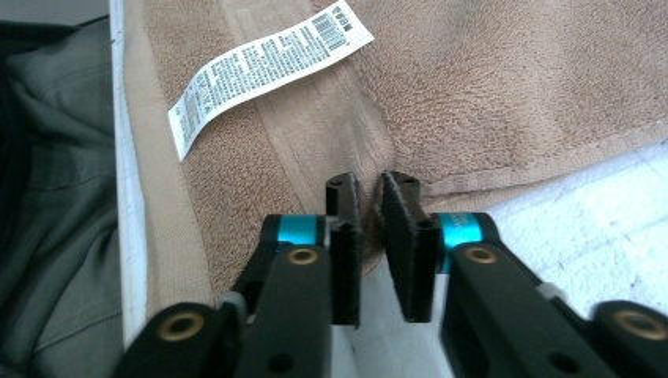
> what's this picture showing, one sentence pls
A black two-fingered gripper with blue bands is positioned at a brown towel with a white printed tag, on a pale surface.
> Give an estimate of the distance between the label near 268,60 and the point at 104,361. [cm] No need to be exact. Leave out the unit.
18
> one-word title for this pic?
Towel
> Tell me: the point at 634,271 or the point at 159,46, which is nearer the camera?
point at 634,271
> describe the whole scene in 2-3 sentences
A brown terry towel lies on a white surface, with a long white tag of printed text and a barcode on top of it. Two black gripper fingers with bright blue bands reach in from the bottom, their tips close together at the towel. Dark grey-green fabric is visible along the left side, beyond the edge of the white surface.
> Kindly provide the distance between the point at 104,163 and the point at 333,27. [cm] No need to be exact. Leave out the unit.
21
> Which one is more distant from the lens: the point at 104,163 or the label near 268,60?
point at 104,163
